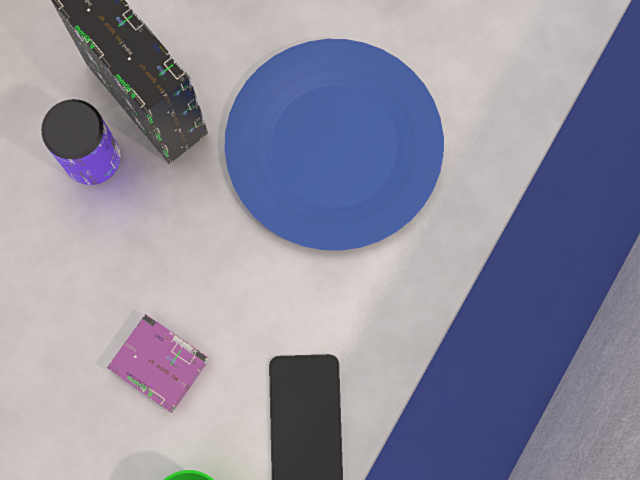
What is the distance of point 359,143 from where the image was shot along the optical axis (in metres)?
1.503

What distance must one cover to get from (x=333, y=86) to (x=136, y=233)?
0.281 metres

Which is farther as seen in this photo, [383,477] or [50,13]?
[383,477]

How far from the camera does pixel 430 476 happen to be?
209.0 centimetres

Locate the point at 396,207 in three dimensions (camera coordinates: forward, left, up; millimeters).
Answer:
(1480, -86, 36)

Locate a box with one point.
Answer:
(136, 72)

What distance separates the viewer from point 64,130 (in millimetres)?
1386

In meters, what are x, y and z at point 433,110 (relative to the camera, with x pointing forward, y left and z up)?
(1.498, -0.129, 0.147)

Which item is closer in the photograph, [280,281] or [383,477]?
[280,281]

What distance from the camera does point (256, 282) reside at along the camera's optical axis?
4.845ft

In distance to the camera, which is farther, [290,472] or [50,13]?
[50,13]

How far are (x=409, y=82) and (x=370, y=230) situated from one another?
178mm

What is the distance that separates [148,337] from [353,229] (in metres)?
0.256

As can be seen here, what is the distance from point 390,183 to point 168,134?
259mm

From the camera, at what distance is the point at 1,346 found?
1.465 metres

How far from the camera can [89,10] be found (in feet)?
4.347

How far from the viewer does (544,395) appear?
2114mm

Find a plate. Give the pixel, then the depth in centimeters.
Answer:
(334, 144), 150.3 centimeters

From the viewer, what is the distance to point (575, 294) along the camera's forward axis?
2.146m
